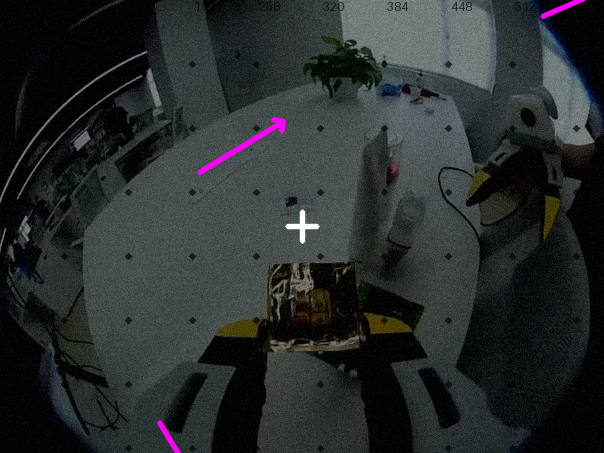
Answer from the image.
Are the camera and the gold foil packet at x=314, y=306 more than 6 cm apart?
Yes
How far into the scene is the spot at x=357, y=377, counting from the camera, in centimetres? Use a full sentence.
The camera's distance to the spot at x=357, y=377 comes out to 17.2 cm.
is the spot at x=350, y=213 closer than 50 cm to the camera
Yes
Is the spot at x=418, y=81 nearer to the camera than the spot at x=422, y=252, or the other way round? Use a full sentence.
When the spot at x=422, y=252 and the spot at x=418, y=81 are compared by distance to the camera, the closer is the spot at x=422, y=252.
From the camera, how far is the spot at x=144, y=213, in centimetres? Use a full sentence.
The camera is separated from the spot at x=144, y=213 by 43.8 cm.
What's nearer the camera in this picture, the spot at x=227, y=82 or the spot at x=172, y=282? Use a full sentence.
When the spot at x=227, y=82 and the spot at x=172, y=282 are compared by distance to the camera, the closer is the spot at x=172, y=282.
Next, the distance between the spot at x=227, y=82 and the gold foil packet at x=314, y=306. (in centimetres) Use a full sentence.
The direct distance between the spot at x=227, y=82 and the gold foil packet at x=314, y=306 works out to 391.9 cm.
